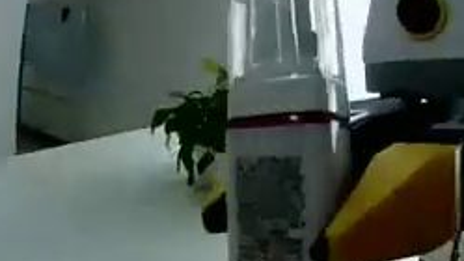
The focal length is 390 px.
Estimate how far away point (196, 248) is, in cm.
78.1
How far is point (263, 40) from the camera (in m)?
0.09
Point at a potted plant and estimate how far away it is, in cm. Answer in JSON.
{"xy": [194, 120], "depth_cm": 105.2}
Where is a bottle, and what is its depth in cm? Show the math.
Pixel: (286, 105)
Endpoints: (228, 196), (340, 192)
Apparent span = √((340 − 228)² + (196 − 192)²) = 112 px
Real span ≈ 2.6 cm
Depth = focal length × real span ÷ apparent span = 390 × 2.6 ÷ 112 = 9.1 cm
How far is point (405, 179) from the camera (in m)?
0.09
